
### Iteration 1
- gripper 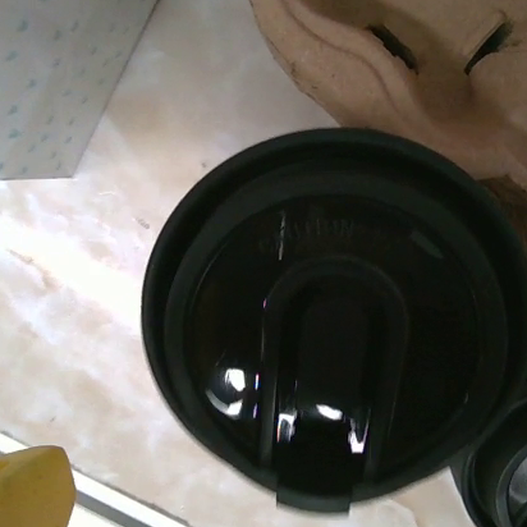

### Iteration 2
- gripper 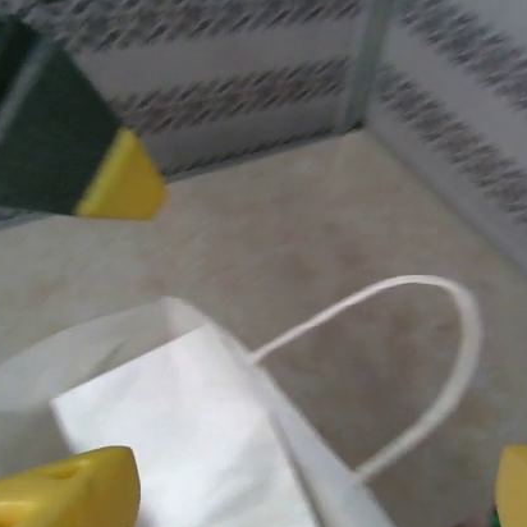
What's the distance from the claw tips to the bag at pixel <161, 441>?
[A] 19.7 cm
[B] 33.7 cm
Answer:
A
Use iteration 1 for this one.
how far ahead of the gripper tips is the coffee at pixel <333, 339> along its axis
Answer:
1.8 cm
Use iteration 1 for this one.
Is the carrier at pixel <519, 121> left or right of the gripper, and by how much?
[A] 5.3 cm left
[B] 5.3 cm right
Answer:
B
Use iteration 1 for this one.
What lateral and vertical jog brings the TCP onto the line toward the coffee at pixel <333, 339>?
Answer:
0.3 cm right, 1.7 cm up
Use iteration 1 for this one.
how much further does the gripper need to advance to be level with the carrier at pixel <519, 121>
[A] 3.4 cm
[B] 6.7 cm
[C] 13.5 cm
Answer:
B
